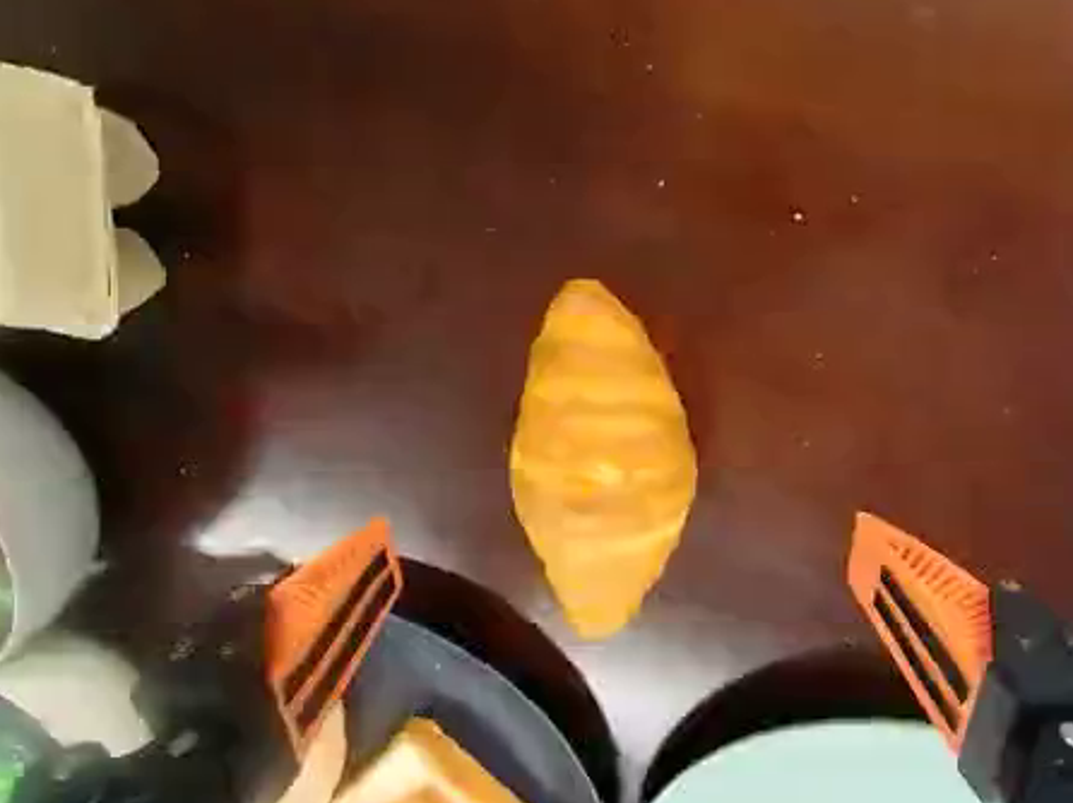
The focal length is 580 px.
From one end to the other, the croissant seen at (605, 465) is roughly 0.12 m.
